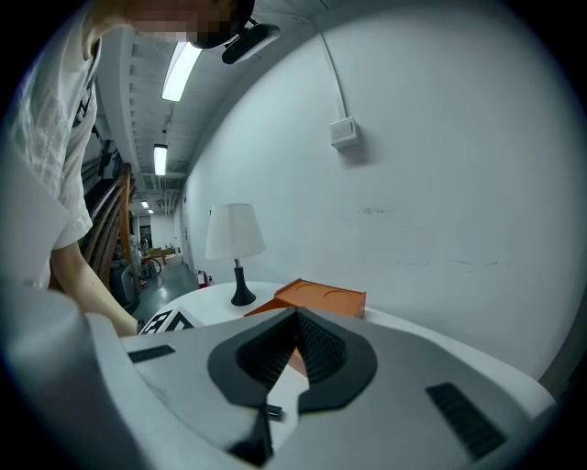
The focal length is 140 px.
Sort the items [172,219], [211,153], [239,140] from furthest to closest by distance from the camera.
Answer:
[172,219], [211,153], [239,140]

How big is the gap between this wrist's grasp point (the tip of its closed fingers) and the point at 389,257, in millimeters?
375

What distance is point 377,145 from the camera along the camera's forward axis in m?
0.34

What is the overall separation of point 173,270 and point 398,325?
170.25 inches

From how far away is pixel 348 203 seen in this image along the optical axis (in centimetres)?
42.4

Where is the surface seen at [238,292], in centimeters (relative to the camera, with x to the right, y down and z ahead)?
(-21.4, 20.7, 47.9)

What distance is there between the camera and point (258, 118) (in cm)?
69.2

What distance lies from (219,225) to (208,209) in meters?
1.27

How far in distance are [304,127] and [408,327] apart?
78.3cm

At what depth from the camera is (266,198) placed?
68.9 centimetres

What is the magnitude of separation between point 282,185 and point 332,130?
314 mm

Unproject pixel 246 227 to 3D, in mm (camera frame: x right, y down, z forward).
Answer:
(-154, -31, 414)

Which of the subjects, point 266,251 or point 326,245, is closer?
point 326,245

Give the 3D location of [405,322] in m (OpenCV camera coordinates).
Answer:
(0.306, 0.239, 0.290)

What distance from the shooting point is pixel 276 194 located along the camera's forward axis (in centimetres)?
63.9

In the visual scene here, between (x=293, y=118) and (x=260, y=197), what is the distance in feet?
1.39

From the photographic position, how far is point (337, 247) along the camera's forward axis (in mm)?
466

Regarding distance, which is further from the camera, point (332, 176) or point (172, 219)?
point (172, 219)

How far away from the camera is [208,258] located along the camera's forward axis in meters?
0.39

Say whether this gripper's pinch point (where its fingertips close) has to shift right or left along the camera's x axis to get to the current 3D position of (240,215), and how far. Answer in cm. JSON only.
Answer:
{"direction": "left", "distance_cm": 16.3}

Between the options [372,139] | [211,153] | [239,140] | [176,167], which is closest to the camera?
[372,139]

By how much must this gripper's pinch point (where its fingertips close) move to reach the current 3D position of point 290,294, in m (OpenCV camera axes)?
(-0.011, 0.125, 0.307)

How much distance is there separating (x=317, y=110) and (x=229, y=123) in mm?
992

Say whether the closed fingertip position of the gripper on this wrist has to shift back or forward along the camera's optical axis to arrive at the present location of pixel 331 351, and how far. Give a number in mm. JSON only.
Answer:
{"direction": "back", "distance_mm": 42}

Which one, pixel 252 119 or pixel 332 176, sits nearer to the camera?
pixel 332 176

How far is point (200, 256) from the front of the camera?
6.232 feet

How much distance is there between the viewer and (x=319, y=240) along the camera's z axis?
1.673ft
